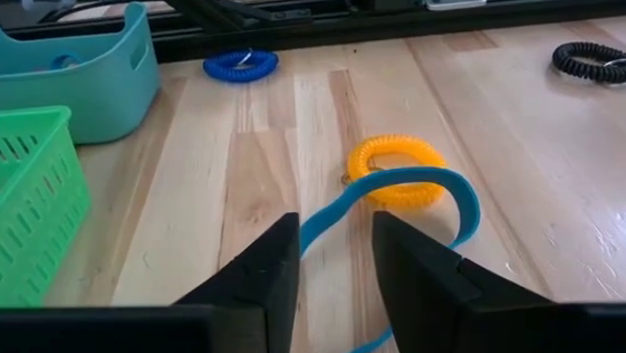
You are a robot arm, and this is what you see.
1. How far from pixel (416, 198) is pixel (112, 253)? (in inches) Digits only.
6.1
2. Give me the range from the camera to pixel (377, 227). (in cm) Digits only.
10.0
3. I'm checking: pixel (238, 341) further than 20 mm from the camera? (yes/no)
Yes.
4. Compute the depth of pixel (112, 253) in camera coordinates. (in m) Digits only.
0.177
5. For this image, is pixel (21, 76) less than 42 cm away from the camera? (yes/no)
Yes.
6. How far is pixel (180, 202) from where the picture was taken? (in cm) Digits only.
19.8
